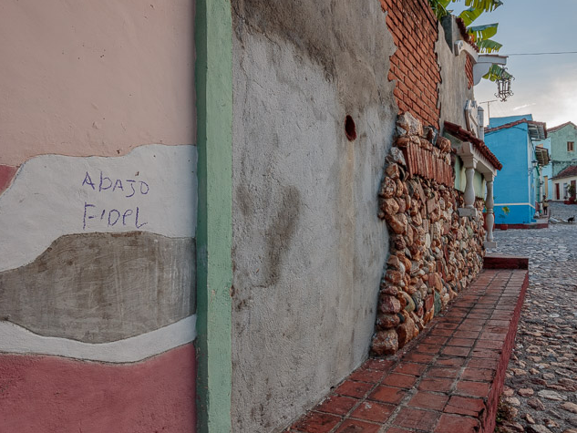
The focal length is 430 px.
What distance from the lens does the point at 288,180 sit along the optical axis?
2099 millimetres

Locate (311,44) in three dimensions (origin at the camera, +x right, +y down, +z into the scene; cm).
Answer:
(14, -91, 232)

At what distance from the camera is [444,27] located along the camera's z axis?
5558 millimetres

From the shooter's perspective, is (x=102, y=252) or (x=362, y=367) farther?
(x=362, y=367)

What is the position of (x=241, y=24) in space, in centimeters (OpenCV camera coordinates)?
(-18, -78, 183)

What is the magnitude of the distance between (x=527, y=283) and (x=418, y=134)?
11.9 ft

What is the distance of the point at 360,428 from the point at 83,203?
1.59 metres

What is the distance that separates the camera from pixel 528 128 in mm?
19860

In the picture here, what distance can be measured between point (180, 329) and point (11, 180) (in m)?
0.70

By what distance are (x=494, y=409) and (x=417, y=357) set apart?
0.64 meters

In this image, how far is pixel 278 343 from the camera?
2.04m

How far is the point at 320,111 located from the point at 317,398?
159 centimetres

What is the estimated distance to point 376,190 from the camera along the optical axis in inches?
125

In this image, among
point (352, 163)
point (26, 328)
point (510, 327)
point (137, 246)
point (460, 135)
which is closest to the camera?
point (26, 328)

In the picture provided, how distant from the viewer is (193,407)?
64.4 inches

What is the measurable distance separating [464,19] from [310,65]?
7.69m

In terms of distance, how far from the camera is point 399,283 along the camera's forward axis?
3.28 metres

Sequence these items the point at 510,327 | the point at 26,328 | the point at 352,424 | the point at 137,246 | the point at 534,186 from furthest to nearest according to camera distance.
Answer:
the point at 534,186 → the point at 510,327 → the point at 352,424 → the point at 137,246 → the point at 26,328

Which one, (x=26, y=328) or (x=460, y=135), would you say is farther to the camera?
(x=460, y=135)

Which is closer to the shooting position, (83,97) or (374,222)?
(83,97)

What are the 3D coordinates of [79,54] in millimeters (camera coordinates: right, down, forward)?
(-583, -462, 1361)

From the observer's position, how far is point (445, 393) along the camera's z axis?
7.61 feet

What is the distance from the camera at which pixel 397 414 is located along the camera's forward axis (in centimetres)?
215
